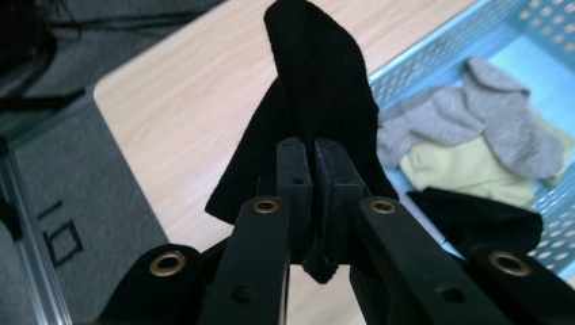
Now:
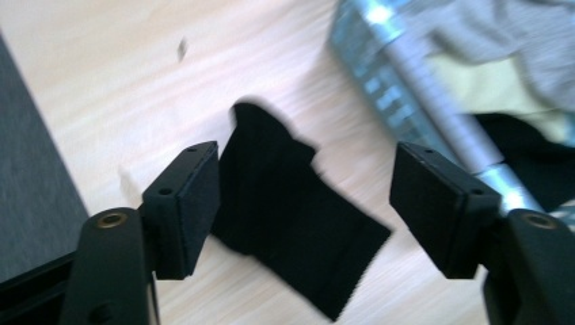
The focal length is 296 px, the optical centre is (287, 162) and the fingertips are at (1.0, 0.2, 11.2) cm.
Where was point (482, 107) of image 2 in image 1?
[459, 179]
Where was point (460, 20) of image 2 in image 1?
[436, 113]
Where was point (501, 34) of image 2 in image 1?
[468, 121]
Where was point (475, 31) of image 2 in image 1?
[449, 120]
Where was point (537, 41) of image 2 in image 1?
[498, 122]
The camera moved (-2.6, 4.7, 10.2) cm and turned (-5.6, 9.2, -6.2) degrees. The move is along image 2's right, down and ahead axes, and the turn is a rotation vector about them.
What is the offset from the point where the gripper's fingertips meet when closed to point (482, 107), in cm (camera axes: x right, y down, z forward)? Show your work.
In image 1: (459, 179)
Lens distortion: small
Corrected for the turn = (459, 179) rotated by (5.6, -9.2, 6.2) degrees = (399, 164)
Disparity in x = 399 − 482 = -83 px
Pixels from centre = 399 − 287 = 112 px
Depth = (focal length × move right − pixels from centre × move ahead) ÷ disparity = (296 × (-2.6) − 112 × 10.2) ÷ (-83) = (-769.6 − 1142.4) ÷ (-83) = -1912 ÷ (-83) = 23.0 cm
Right of the camera ≈ 15.3 cm
Down from the camera ≈ -4.3 cm
From the fingertips = (right, down, depth) − fingertips = (15.3, -4.3, 23.0) − (1.0, 0.2, 11.2) = (14.3, -4.5, 11.8) cm
If I closed now, would that point be between the fingertips? no
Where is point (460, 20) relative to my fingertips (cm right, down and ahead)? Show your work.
In image 1: (436, 113)
Lens distortion: small
Corrected for the turn = (436, 113) rotated by (5.6, -9.2, 6.2) degrees = (388, 100)
Disparity in y = 100 − 20 = 80 px
Pixels from centre = 100 − 162 = -62 px
Depth = (focal length × move down − pixels from centre × move ahead) ÷ disparity = (296 × 4.7 − (-62) × 10.2) ÷ 80 = (1391.2 − (-632.4)) ÷ 80 = 2023.6 ÷ 80 = 25.3 cm
Right of the camera ≈ 15.0 cm
Down from the camera ≈ -12.3 cm
From the fingertips = (right, down, depth) − fingertips = (15.0, -12.3, 25.3) − (1.0, 0.2, 11.2) = (14.0, -12.5, 14.1) cm
If I closed now, would that point be between the fingertips? no
